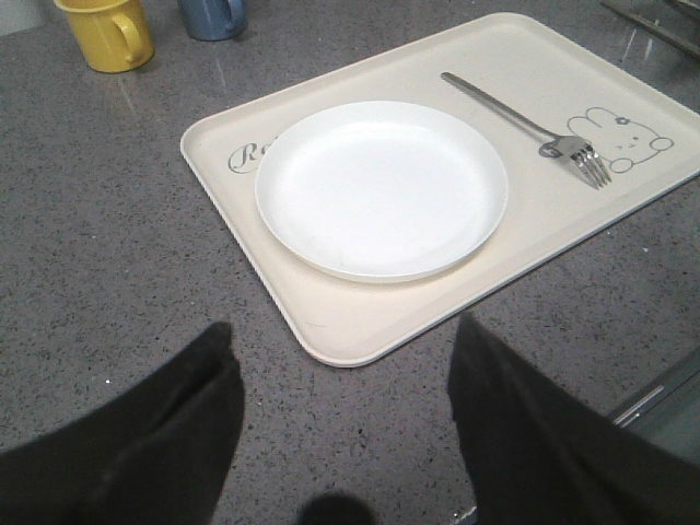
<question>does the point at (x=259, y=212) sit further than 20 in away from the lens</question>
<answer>no</answer>
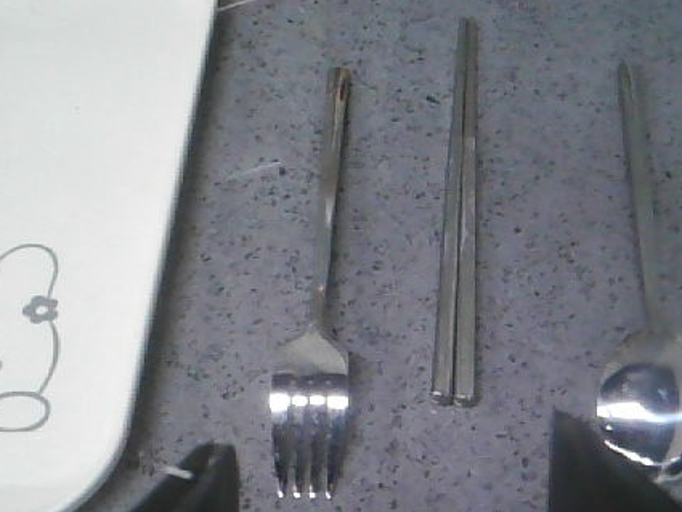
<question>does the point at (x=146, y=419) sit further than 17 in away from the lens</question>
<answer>no</answer>
